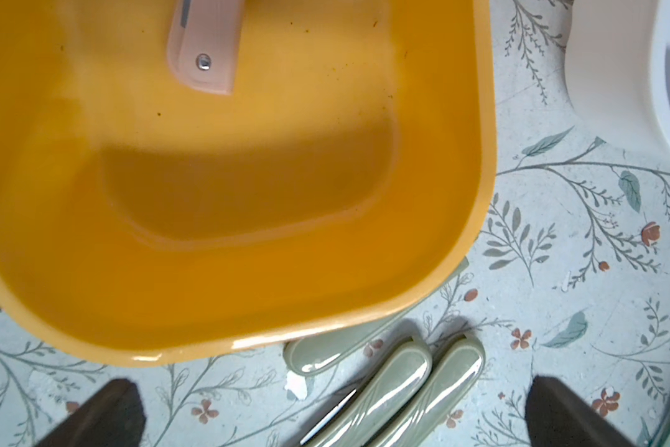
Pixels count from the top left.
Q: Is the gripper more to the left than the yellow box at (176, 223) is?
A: Nope
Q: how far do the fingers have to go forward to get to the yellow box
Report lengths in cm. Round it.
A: 9 centimetres
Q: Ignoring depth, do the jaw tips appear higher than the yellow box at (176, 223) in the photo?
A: Nope
